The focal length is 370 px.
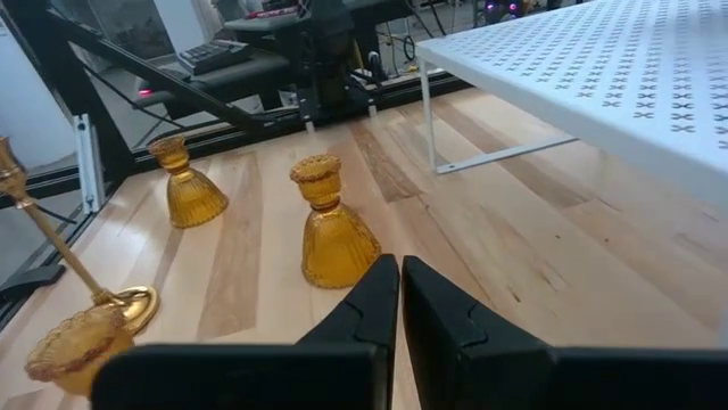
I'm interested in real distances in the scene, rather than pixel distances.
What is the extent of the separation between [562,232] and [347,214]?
170 mm

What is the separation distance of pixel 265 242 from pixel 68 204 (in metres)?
0.381

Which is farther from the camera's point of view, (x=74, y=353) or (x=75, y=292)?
(x=75, y=292)

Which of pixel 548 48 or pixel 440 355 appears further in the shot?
pixel 548 48

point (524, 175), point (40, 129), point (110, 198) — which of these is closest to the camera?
point (524, 175)

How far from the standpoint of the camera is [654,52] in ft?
0.640

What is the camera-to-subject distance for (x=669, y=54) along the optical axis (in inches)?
7.44

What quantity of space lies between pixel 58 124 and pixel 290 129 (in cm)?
357.2

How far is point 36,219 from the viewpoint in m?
0.252

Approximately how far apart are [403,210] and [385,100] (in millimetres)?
321

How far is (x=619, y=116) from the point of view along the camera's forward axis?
14.0 cm

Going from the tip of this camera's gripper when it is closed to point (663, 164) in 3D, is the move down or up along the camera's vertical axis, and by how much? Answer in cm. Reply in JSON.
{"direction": "up", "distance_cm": 3.3}

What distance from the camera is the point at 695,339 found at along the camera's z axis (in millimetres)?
202

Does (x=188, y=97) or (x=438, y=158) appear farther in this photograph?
(x=188, y=97)

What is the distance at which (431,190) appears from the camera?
1.249 ft

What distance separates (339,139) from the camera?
549 mm

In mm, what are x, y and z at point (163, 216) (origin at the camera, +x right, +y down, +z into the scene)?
(-243, 11, 445)

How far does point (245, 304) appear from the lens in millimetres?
292

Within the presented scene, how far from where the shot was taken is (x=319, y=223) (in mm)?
282

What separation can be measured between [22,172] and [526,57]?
33.7 centimetres

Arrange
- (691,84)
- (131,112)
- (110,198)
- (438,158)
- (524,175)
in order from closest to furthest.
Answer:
(691,84) → (524,175) → (438,158) → (110,198) → (131,112)

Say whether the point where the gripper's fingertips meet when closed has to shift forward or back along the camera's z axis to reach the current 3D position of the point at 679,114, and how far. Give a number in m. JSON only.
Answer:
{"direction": "forward", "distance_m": 0.023}

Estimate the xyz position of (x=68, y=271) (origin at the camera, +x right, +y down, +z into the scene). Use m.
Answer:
(-0.308, 0.066, 0.381)

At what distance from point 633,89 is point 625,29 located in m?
0.125

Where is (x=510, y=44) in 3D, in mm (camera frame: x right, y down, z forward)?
(107, -120, 272)

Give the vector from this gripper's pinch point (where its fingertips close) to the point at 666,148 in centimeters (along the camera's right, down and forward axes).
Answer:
(8.6, -3.7, 0.9)

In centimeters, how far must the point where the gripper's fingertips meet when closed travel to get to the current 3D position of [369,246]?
18.6
